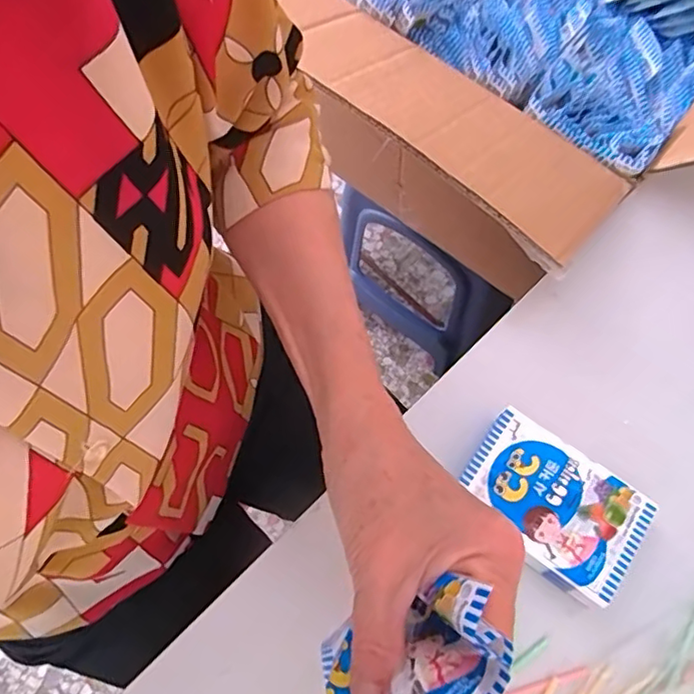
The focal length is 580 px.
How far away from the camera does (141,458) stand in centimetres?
28.2

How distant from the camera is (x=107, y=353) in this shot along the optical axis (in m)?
0.244

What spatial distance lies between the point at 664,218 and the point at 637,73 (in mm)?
130

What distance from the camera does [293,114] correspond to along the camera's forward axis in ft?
1.061

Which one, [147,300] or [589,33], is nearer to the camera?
[147,300]

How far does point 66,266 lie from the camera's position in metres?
0.217

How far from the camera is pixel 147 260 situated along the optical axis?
0.770ft

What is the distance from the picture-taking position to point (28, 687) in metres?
0.944

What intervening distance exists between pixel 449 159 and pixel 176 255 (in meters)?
0.204

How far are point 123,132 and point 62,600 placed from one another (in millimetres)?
341

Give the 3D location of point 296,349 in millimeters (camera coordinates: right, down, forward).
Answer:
(-25, 1, 292)

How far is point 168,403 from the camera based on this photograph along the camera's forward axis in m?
0.278

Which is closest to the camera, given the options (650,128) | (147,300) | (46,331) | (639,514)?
(46,331)

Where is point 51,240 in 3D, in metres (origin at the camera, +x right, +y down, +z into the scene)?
(-0.105, -0.038, 0.210)

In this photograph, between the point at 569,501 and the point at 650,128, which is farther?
the point at 650,128

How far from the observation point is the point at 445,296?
1.113 meters

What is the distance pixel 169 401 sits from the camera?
10.95 inches

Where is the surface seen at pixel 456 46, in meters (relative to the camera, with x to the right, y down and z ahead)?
(0.087, -0.238, 0.462)

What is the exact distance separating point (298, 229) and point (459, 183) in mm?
126

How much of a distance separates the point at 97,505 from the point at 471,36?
0.428m

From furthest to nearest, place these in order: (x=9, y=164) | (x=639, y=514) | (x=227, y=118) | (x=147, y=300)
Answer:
(x=639, y=514) → (x=227, y=118) → (x=147, y=300) → (x=9, y=164)

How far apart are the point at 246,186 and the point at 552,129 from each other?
0.253 m

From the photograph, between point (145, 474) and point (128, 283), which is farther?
point (145, 474)
